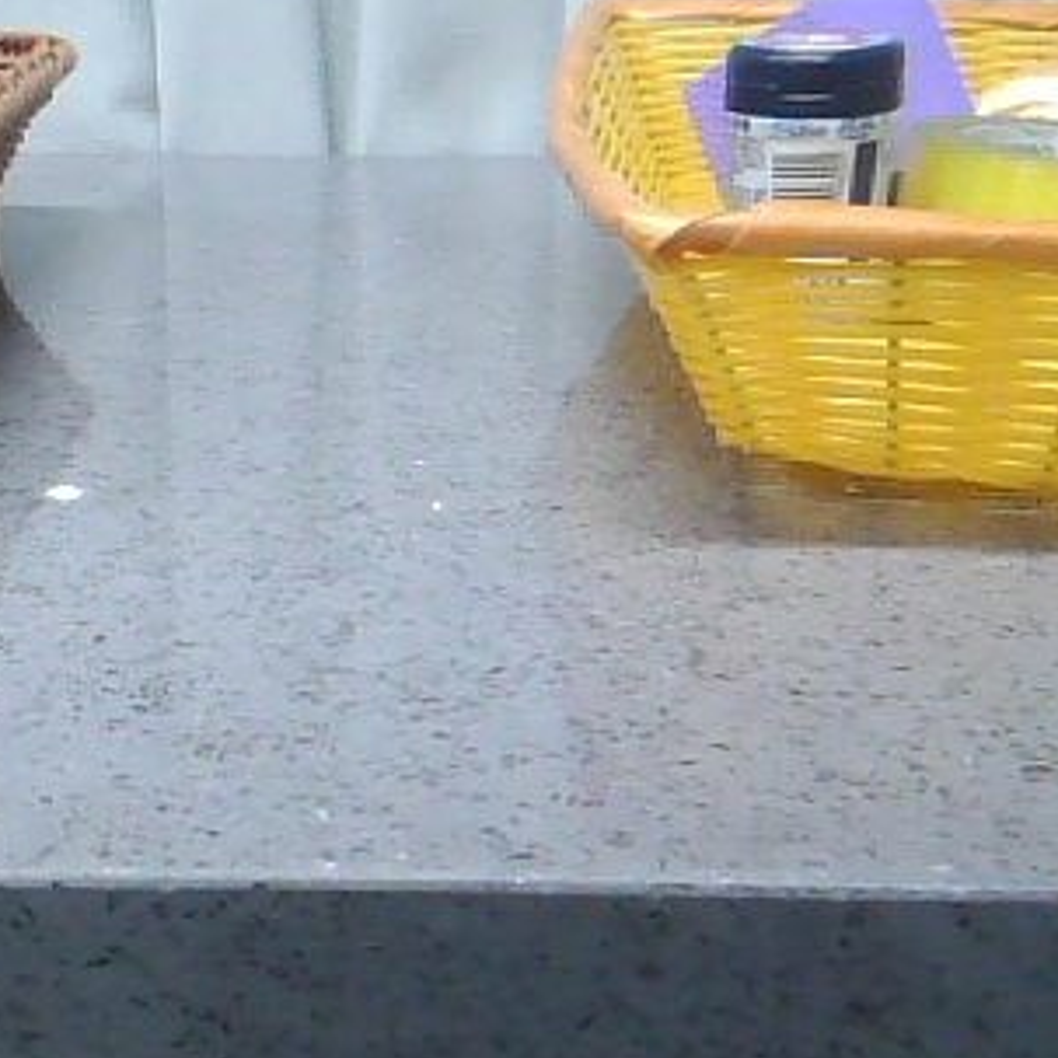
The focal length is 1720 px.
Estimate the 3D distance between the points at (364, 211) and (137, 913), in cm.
65.5
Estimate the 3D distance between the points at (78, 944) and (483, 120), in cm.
66.5
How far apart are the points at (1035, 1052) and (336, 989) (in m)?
0.106
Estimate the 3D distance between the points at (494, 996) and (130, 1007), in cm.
5.5
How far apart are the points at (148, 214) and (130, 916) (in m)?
0.655
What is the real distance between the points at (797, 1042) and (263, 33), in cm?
66.1
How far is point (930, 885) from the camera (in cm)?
25.2
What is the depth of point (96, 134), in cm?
83.7
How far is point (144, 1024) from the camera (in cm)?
26.1
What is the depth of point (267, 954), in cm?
25.6
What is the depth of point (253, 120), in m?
0.832
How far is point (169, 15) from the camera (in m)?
0.812
